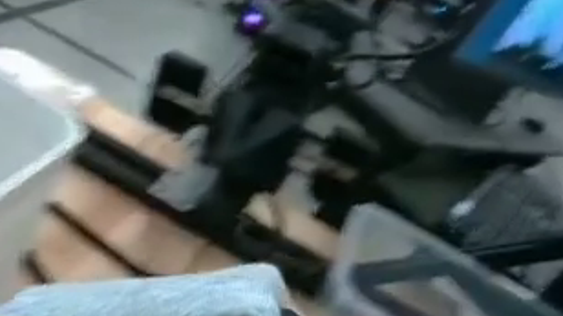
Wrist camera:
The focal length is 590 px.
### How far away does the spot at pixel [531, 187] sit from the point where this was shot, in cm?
approx. 121.4 cm

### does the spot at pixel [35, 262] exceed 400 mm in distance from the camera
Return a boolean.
true

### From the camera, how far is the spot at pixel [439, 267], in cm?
approx. 63.5 cm

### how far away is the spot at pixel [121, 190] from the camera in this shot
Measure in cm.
approx. 69.7 cm

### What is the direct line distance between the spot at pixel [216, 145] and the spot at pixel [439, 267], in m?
approx. 0.302 m

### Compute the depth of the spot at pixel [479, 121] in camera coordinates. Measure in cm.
approx. 118.4 cm

